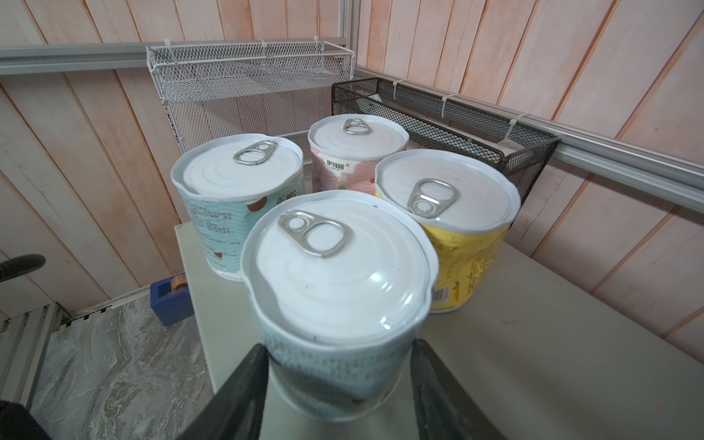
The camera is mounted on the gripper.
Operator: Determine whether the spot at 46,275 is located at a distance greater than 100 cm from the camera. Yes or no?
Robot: no
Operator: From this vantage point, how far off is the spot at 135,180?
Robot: It's 50.6 cm away.
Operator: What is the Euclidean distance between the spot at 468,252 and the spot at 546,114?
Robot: It's about 33.1 cm.
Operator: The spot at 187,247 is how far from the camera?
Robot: 18.2 cm, roughly.
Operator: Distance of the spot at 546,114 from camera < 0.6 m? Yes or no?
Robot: yes
